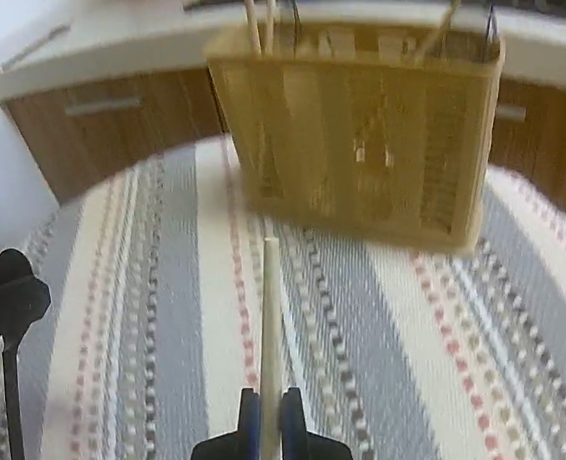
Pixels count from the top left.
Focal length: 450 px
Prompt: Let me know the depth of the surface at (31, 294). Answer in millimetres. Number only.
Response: 154

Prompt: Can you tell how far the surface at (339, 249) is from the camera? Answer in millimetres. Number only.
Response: 328

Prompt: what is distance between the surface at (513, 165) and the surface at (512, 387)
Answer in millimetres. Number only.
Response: 330

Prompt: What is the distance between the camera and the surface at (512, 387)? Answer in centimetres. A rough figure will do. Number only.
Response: 23

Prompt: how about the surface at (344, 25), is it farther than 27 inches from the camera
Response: No

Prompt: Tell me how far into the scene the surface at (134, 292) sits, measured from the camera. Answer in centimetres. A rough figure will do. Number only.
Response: 33

